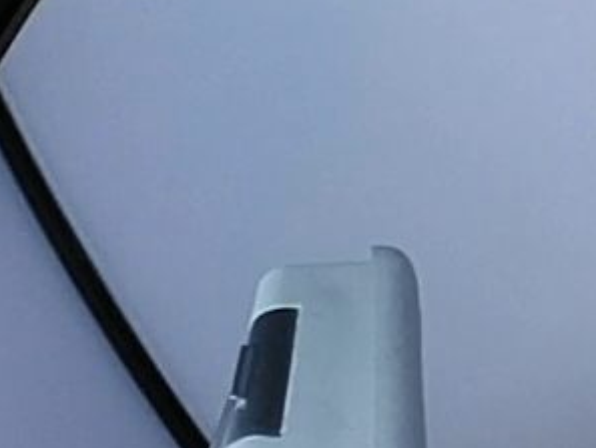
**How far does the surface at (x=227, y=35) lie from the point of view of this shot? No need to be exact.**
about 69 centimetres

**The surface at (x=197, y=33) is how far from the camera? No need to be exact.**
about 71 centimetres

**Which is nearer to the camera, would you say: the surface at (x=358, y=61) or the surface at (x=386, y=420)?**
the surface at (x=386, y=420)

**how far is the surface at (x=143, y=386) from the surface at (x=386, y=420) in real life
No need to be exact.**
about 95 centimetres

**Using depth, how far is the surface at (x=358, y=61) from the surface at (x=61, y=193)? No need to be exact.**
about 54 centimetres

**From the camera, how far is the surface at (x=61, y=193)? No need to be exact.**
about 96 centimetres

